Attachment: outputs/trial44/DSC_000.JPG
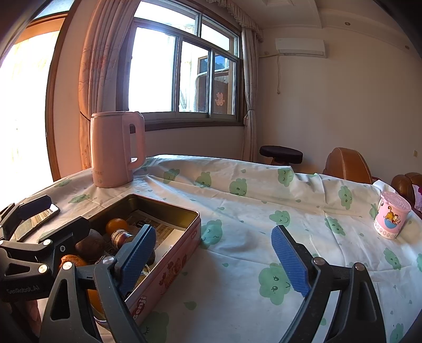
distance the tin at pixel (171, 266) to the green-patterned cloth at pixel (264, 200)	26.7 cm.
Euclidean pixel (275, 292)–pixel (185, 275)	11.4 cm.
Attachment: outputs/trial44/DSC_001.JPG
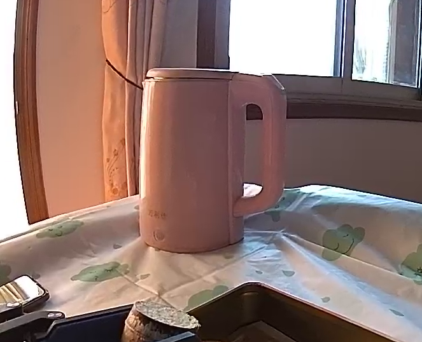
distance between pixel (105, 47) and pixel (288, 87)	66.4 cm.
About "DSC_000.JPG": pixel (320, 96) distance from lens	169.7 cm.
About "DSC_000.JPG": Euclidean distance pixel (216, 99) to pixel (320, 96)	151.5 cm.
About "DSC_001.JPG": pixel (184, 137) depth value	44.4 cm.
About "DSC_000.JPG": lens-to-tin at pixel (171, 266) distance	16.1 cm.
